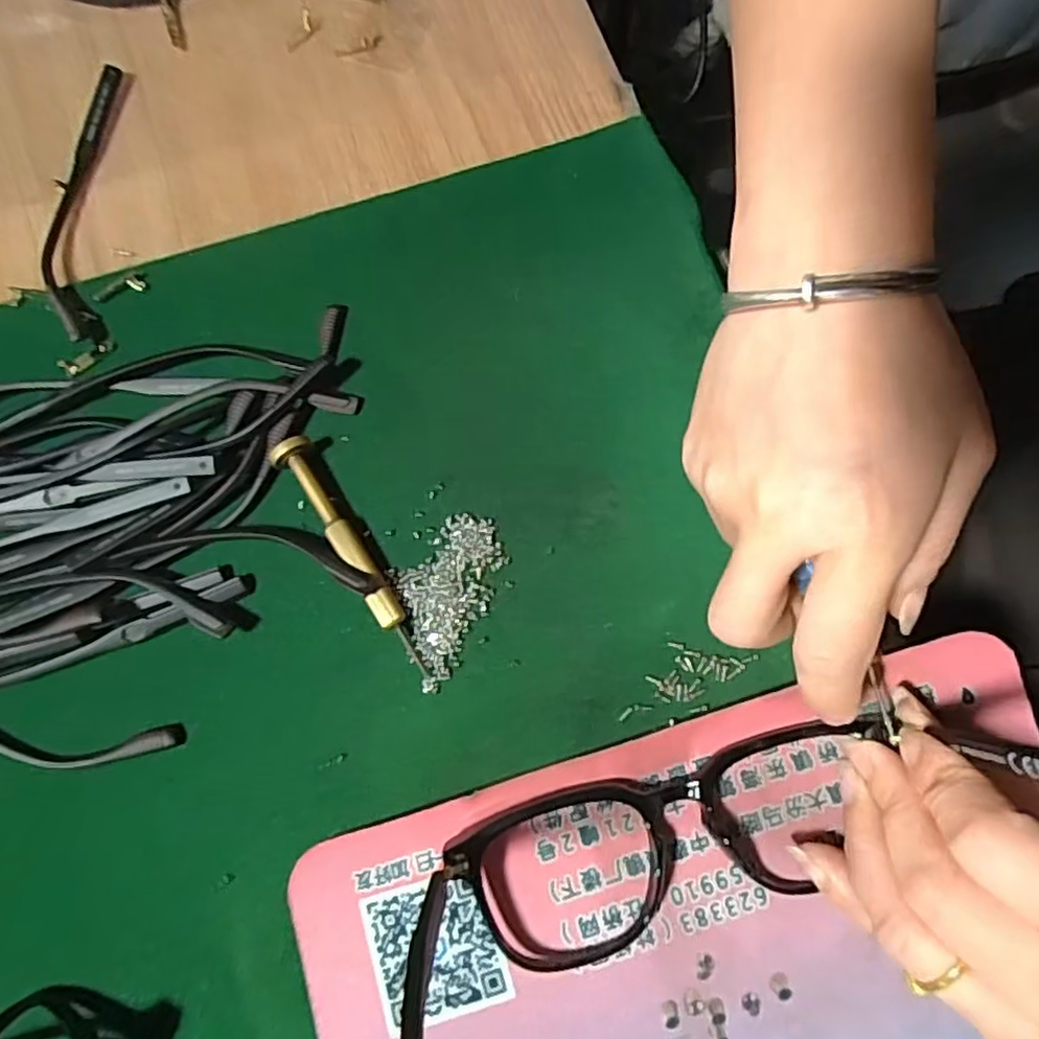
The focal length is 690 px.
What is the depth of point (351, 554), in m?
0.229
